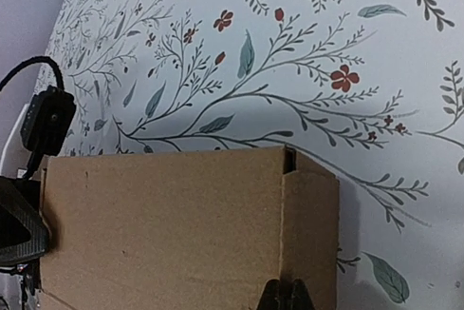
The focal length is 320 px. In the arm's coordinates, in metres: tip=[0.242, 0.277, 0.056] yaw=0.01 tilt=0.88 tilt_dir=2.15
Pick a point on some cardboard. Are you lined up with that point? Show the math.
Cardboard: at (171, 242)
Going straight down, the gripper lands at: (285, 292)
Error right in the image ≈ -0.049 m
Error up in the image ≈ 0.013 m
Image right, in the arm's axes = (cos(yaw), sin(yaw)) = (cos(0.01), sin(0.01)) = (1.000, 0.010)
Image up, in the arm's axes = (-sin(yaw), cos(yaw)) = (-0.010, 1.000)
Move = error right × image right + error up × image up = -0.049 × (1.000, 0.010) + 0.013 × (-0.010, 1.000) = (-0.049, 0.013) m
Goal = tip + move = (0.242, 0.277) + (-0.049, 0.013) = (0.193, 0.290) m
Length of the move = √((-0.049)² + 0.013²) = 0.051 m
Lined up (within 0.02 m)? 0.051 ≥ 0.02, so no
